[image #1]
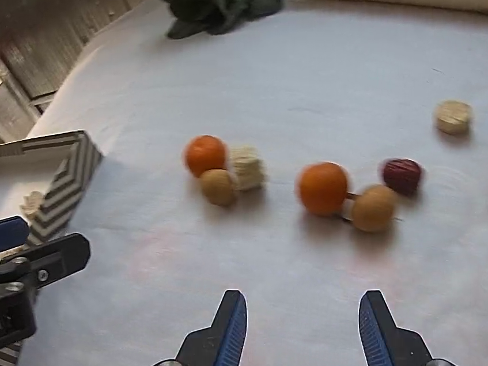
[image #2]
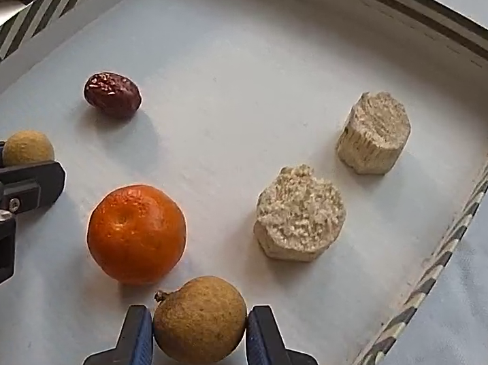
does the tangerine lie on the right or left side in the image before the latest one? Right
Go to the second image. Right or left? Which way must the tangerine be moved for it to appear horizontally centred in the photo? Right
